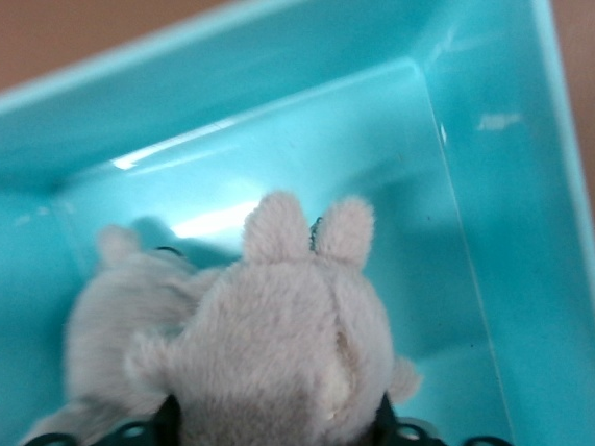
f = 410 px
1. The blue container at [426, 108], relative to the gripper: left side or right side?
right
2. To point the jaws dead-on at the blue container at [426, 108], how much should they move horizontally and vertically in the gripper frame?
right by 7.4 cm and up by 13.5 cm
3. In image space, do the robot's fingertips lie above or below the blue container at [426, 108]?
below
